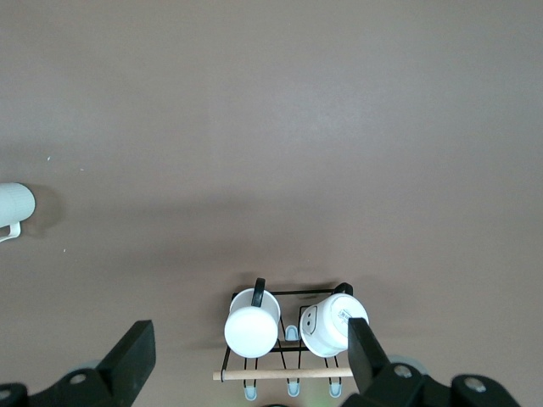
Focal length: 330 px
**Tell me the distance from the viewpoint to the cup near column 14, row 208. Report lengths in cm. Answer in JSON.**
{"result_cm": 58.8}

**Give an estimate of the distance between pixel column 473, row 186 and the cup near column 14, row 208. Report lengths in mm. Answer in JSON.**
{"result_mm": 855}

